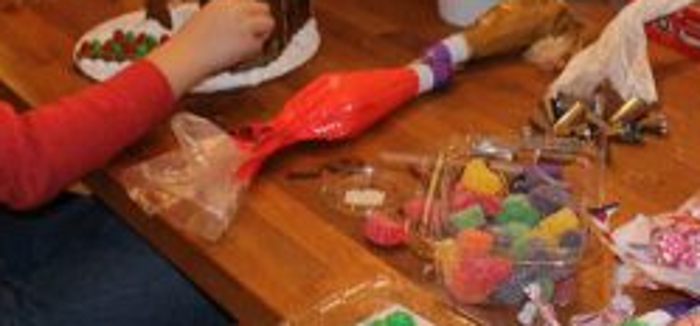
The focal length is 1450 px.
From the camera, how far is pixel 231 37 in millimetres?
1554

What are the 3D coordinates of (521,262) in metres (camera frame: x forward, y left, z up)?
(1.19, -0.14, -0.08)

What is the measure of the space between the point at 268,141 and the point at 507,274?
14.0 inches

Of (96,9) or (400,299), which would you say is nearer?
(400,299)

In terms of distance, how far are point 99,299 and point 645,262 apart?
64cm

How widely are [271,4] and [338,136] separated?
0.27 meters

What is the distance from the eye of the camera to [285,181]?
141 cm

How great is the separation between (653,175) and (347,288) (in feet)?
1.12

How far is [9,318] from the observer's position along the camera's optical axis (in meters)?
1.53

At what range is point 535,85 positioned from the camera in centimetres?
159

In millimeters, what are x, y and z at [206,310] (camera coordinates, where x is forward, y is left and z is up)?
(1593, 152, -158)

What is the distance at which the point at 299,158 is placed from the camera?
4.79 feet

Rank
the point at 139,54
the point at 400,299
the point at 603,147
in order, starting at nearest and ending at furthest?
the point at 400,299
the point at 603,147
the point at 139,54

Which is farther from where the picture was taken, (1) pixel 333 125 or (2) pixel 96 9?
(2) pixel 96 9

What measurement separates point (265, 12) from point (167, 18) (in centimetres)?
21

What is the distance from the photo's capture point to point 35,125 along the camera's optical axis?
1452mm

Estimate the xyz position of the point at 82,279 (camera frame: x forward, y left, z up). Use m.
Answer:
(1.59, 0.28, -0.12)

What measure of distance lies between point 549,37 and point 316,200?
43 centimetres

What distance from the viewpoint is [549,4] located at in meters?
1.68

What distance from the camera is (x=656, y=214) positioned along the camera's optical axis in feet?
4.23

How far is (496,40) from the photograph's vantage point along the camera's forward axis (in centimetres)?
163

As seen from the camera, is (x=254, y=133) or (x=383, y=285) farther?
(x=254, y=133)

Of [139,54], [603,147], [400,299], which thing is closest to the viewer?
[400,299]
